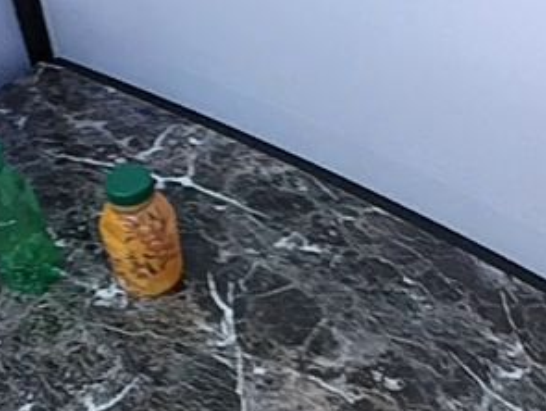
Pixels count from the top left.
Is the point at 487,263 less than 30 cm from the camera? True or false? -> False
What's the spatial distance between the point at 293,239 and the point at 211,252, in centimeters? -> About 7.9 cm
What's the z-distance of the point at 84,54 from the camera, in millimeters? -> About 859 mm
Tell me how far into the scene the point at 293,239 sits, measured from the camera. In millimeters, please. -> About 608 mm
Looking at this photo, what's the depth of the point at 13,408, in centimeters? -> About 47.3 cm
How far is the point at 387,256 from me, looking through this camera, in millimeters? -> About 593 mm
